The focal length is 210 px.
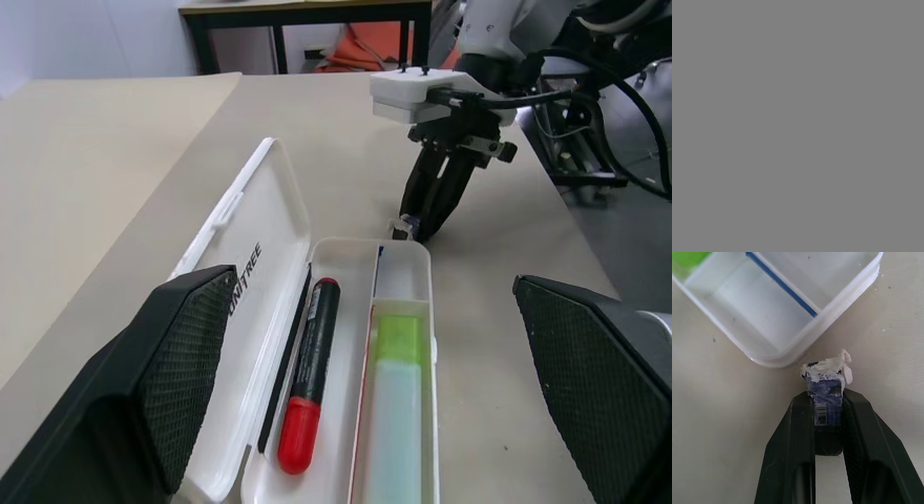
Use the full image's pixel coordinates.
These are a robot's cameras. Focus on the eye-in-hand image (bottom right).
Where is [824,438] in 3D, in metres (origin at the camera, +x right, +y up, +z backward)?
(0.011, -0.024, -0.083)

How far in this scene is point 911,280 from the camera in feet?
0.349

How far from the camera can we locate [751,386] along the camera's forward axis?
0.369 feet

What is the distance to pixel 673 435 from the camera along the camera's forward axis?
0.390 feet

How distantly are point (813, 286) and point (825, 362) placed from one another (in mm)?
50

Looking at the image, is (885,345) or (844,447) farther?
(885,345)

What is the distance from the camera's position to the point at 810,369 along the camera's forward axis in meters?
0.085

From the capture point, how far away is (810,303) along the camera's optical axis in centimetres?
10.9

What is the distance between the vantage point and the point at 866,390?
104 millimetres

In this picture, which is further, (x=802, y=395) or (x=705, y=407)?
(x=705, y=407)

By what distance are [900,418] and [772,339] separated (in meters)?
0.078

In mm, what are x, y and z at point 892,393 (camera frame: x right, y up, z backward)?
(47, -8, -101)

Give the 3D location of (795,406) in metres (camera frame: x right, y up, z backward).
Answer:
(-0.001, -0.010, -0.075)

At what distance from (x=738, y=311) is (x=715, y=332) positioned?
0.059 feet

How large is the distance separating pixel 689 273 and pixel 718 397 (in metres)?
0.073

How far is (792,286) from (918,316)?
0.069 m

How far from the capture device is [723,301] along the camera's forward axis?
0.123m

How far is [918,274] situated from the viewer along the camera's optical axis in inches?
4.18

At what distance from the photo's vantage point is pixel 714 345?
0.391 ft

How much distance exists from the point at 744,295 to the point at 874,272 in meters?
0.074
